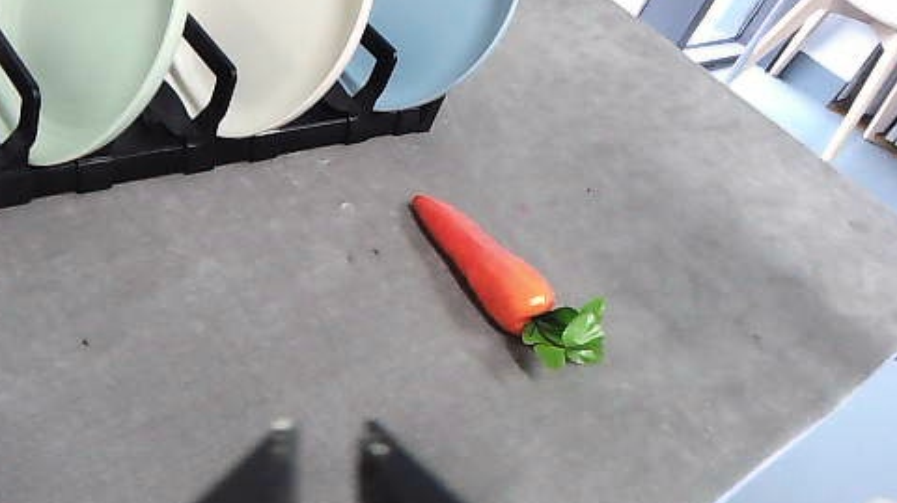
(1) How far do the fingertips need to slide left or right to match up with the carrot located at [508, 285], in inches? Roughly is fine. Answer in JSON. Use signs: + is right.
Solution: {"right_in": 5}
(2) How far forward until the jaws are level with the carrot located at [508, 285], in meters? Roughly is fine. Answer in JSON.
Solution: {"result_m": 0.41}
